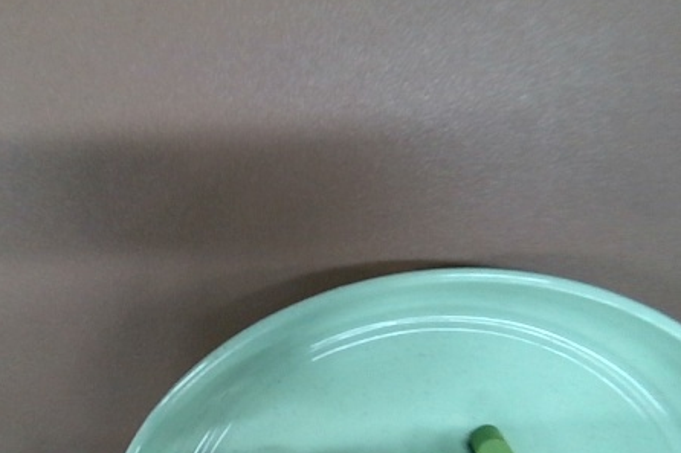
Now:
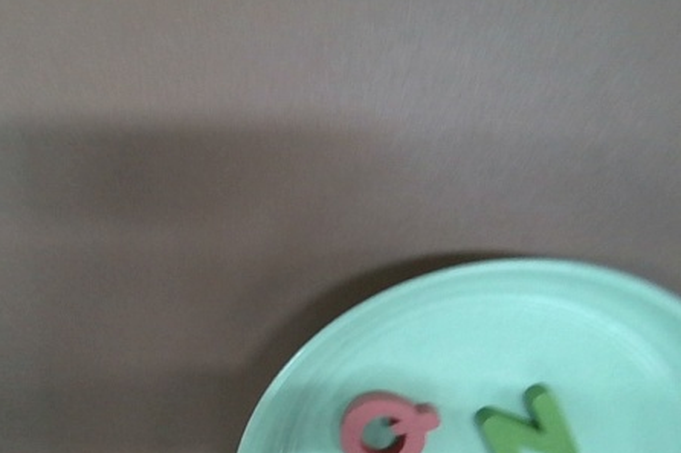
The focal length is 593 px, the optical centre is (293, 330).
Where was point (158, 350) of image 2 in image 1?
[4, 418]
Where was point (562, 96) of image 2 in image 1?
[467, 48]
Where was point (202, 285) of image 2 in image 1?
[44, 335]
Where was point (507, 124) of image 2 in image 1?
[399, 91]
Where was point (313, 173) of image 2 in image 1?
[158, 180]
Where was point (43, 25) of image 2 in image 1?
out of view
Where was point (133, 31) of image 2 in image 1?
out of view
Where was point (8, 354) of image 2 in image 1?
out of view
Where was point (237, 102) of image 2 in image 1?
[49, 100]
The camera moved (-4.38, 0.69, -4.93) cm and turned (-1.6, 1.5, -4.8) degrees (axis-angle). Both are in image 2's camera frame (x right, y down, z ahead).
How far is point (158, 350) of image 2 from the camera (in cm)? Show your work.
Same point in image 1: (4, 418)
Lens distortion: small
Corrected for the turn = (4, 418) rotated by (1.6, -1.5, 4.8) degrees = (-20, 377)
Parallax in x = -20 − 158 = -178 px
Pixels from centre = -20 − 293 = -313 px
Depth = (focal length × move right − pixels from centre × move ahead) / parallax = (593 × (-4.38) − (-313) × (-4.93)) / (-178) = (-2597.34 − 1543.09) / (-178) = -4140.43 / (-178) = 23.3 cm
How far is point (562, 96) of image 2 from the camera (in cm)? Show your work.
Same point in image 1: (467, 48)
Lens distortion: small
Corrected for the turn = (467, 48) rotated by (1.6, -1.5, 4.8) degrees = (476, 45)
Parallax in x = 476 − 562 = -86 px
Pixels from centre = 476 − 293 = 183 px
Depth = (focal length × move right − pixels from centre × move ahead) / parallax = (593 × (-4.38) − 183 × (-4.93)) / (-86) = (-2597.34 − (-902.19)) / (-86) = -1695.15 / (-86) = 19.7 cm
